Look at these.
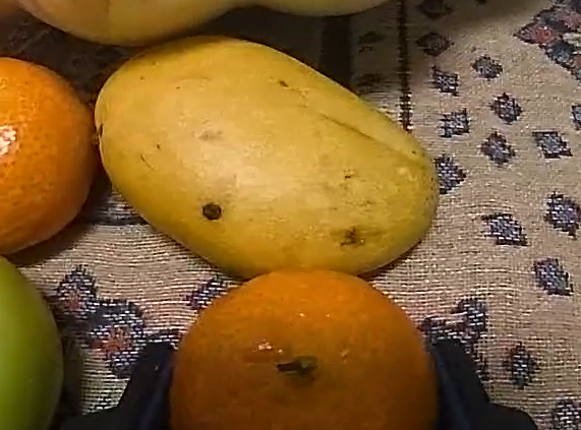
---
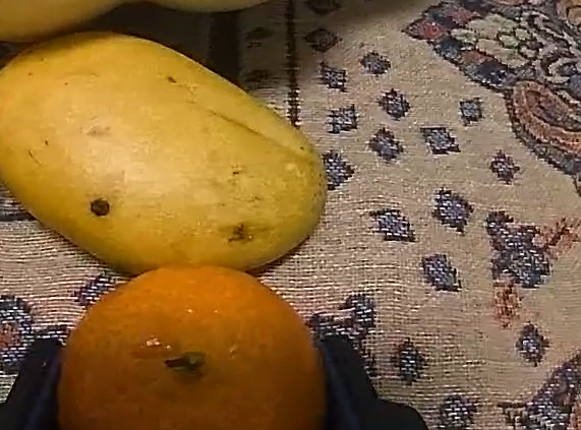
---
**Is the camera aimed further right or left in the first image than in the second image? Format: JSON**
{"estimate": "left"}

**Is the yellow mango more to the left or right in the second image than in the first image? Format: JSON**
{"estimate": "left"}

